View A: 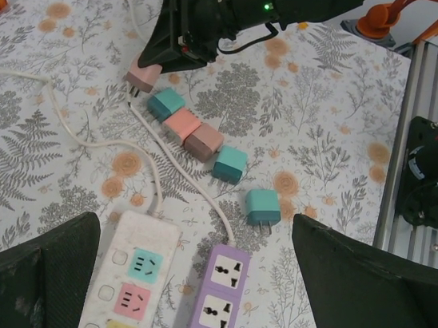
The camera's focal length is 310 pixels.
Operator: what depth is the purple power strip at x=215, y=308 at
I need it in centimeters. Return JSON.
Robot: {"value_cm": 36.3}
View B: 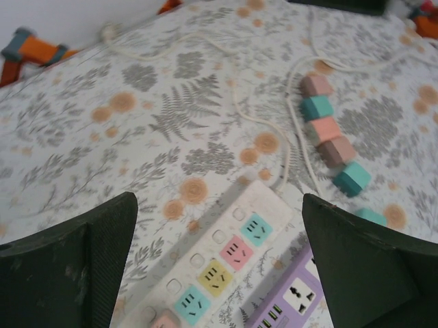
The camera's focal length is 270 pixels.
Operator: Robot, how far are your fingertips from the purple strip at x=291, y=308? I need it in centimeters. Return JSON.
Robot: {"value_cm": 26.7}
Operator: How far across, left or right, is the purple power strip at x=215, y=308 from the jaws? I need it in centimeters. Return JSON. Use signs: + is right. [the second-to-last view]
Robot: {"right_cm": 2.5}
